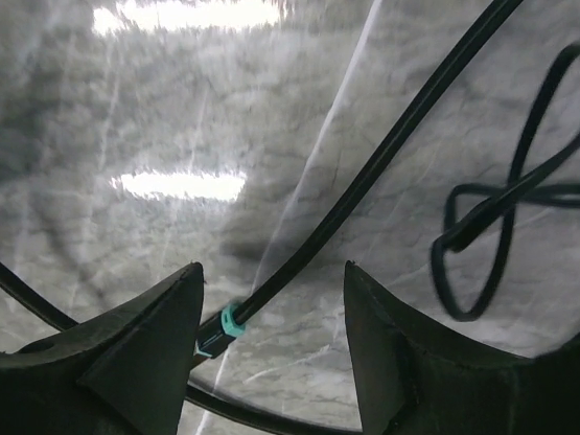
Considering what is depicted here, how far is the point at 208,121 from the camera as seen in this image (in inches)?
5.76

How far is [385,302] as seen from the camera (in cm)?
10.4

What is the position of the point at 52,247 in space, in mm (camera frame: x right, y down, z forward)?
(-105, 13, 179)

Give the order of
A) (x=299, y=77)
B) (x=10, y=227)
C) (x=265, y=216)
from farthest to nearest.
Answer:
1. (x=10, y=227)
2. (x=265, y=216)
3. (x=299, y=77)

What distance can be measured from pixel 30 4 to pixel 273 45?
0.087m

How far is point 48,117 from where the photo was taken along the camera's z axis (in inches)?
6.14

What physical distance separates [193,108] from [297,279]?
0.076m

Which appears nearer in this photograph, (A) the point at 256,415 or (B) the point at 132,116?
(B) the point at 132,116

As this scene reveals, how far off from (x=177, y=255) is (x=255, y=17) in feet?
0.312

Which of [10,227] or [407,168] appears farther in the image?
[10,227]

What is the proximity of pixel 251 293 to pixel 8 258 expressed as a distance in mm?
115

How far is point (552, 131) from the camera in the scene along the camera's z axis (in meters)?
0.129

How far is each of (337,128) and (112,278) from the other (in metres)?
0.117

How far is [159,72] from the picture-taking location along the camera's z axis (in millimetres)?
143

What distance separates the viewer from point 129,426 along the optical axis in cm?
8.1

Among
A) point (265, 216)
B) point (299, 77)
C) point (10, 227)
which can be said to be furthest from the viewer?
point (10, 227)

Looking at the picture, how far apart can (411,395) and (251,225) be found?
101mm

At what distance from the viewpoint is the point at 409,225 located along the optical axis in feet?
0.487

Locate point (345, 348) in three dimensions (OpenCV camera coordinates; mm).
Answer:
(23, 55, 173)

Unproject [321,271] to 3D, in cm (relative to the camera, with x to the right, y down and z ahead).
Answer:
(1.2, 2.1, 16.1)

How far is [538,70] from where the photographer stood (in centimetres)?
12.4

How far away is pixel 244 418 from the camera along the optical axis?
19.2 cm
